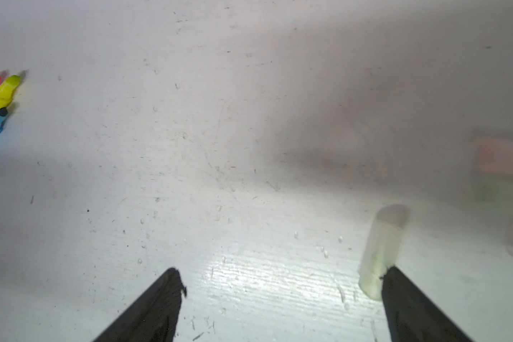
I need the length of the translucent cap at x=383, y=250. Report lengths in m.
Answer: 0.05m
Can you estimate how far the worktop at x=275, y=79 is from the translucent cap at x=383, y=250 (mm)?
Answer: 114mm
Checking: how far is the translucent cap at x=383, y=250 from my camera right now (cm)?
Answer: 14cm
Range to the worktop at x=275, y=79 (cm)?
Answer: 15cm
